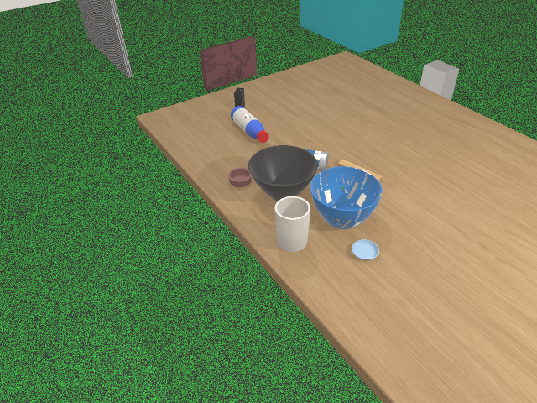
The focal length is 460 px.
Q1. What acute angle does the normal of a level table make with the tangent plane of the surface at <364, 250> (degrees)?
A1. 90°

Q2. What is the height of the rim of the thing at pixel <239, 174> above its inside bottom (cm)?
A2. 1.6 centimetres

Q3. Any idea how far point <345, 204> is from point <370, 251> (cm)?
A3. 14.5 centimetres

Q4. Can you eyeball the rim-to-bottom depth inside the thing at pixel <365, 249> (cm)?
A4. 0.7 centimetres

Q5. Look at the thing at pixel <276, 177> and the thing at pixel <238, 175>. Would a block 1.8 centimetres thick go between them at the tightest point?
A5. yes

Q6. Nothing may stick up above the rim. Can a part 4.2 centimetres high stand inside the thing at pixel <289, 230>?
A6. yes

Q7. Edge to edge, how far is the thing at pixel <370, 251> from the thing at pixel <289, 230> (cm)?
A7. 8.8 centimetres

